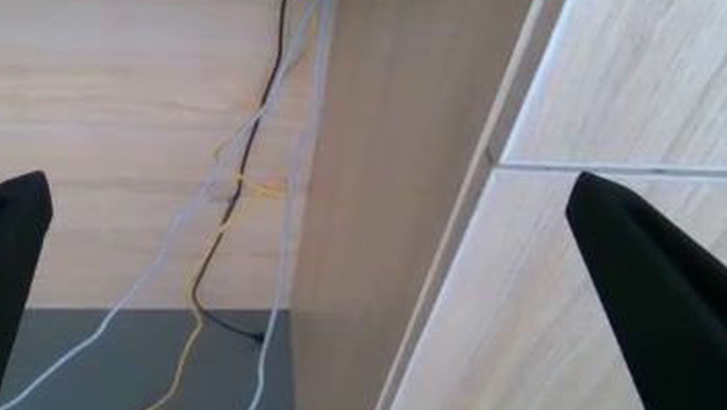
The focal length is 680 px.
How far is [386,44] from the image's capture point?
0.59 meters

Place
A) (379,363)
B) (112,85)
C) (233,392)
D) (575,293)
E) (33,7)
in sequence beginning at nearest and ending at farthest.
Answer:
(575,293) < (379,363) < (33,7) < (112,85) < (233,392)

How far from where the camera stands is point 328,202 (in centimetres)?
82.4

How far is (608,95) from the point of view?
0.39 metres

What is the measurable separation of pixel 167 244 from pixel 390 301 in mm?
586

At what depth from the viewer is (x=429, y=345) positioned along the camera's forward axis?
49.4cm

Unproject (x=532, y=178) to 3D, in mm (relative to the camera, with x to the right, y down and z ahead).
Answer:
(93, -14, 399)

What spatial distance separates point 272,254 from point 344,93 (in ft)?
1.35

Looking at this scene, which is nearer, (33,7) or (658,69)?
(658,69)

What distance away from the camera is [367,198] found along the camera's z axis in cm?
63.9

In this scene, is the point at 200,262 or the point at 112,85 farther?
the point at 200,262

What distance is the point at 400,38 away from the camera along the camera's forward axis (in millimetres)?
547

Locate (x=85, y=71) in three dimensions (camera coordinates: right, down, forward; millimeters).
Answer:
(-350, -167, 813)

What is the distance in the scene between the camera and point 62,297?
1.11m

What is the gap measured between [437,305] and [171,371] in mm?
742

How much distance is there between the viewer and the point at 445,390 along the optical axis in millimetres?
539

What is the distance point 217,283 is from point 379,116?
60.8cm

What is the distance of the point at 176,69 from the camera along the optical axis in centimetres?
82.7

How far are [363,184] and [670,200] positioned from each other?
0.903 feet

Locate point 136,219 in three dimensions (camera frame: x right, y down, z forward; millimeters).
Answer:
(-349, 25, 999)

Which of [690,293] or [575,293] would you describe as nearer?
[690,293]

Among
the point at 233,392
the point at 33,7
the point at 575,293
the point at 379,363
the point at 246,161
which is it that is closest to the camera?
the point at 575,293

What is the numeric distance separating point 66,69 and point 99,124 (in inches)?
3.61
